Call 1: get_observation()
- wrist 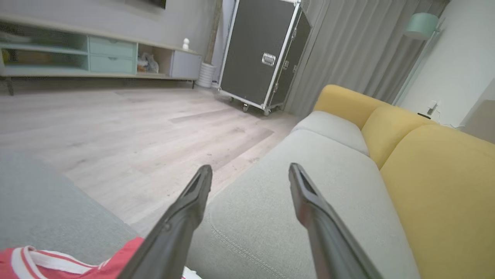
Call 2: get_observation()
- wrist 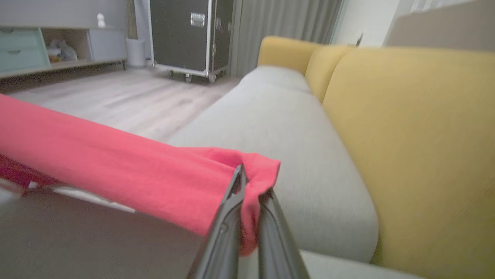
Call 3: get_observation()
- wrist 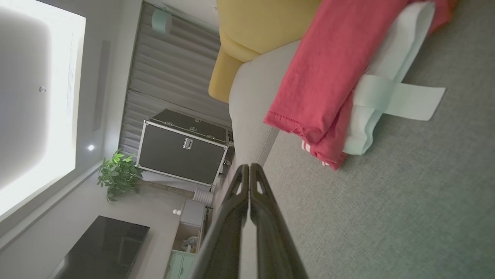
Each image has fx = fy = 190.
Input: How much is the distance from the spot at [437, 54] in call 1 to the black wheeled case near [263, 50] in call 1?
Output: 186 centimetres
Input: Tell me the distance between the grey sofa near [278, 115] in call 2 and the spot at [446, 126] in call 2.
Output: 49 centimetres
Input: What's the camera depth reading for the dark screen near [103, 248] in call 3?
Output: 224 centimetres
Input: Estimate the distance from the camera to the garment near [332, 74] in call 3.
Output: 17 centimetres
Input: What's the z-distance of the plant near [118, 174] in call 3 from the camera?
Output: 296 centimetres
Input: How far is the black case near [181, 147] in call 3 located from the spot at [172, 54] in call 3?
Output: 174 centimetres
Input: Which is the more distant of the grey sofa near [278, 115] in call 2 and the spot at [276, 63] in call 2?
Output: The spot at [276, 63] in call 2
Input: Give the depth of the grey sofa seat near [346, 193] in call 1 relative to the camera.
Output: 65 centimetres
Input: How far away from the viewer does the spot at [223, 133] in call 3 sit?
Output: 320 centimetres
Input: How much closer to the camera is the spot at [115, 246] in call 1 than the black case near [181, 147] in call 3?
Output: 240 centimetres
